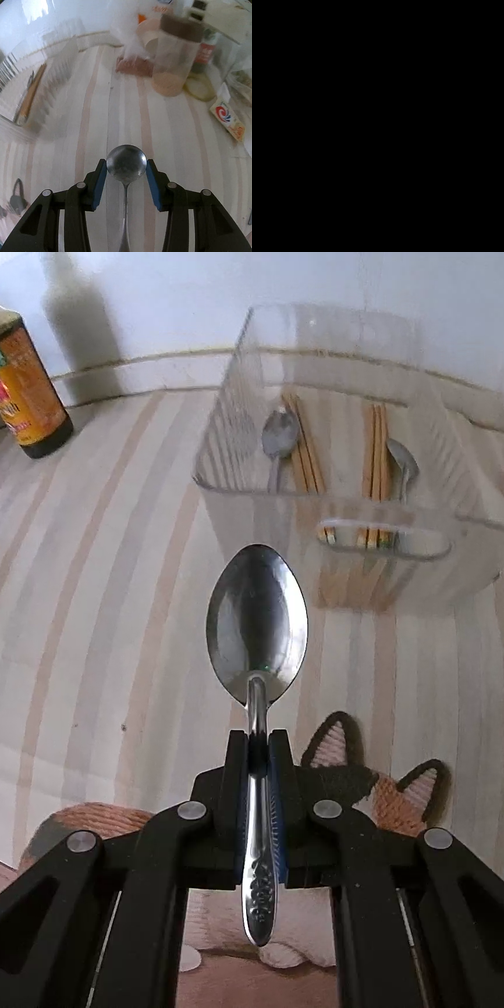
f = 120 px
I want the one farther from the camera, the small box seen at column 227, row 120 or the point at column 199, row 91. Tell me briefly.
The point at column 199, row 91, by depth.
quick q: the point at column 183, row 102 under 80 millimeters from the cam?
no
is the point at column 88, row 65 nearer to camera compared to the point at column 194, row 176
no
